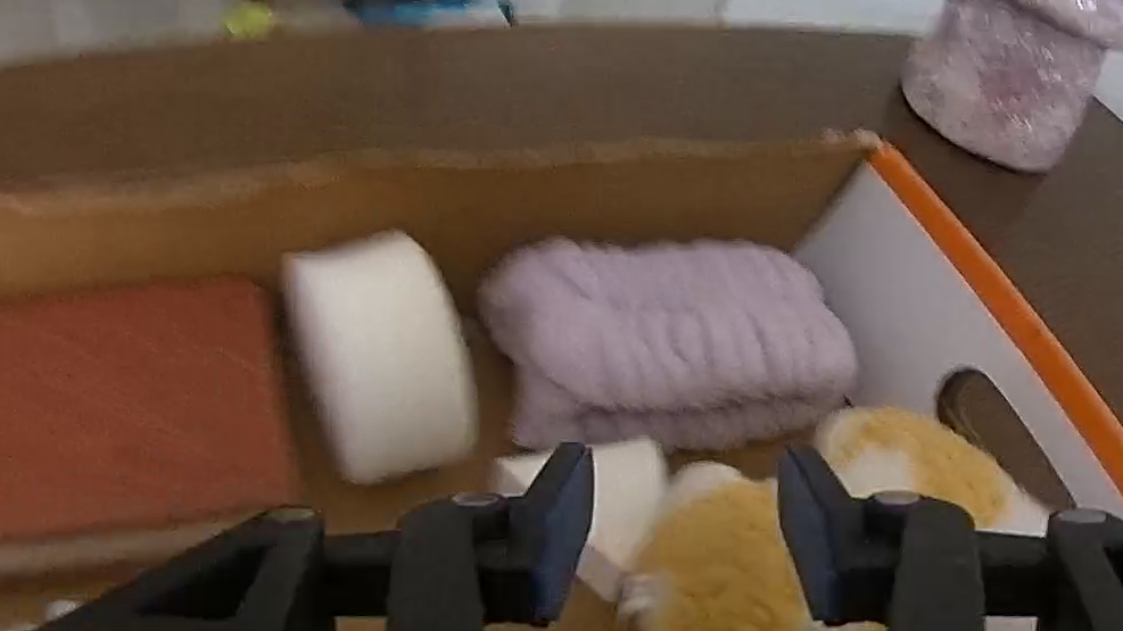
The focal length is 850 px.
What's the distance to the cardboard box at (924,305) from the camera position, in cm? 26.0 centimetres
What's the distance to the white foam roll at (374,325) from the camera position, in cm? 18.0 centimetres
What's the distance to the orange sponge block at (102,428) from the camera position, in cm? 16.1 centimetres
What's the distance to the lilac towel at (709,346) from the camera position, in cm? 22.9 centimetres
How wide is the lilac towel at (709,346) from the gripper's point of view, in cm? 5.8 centimetres
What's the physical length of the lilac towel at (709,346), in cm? 10.2 centimetres
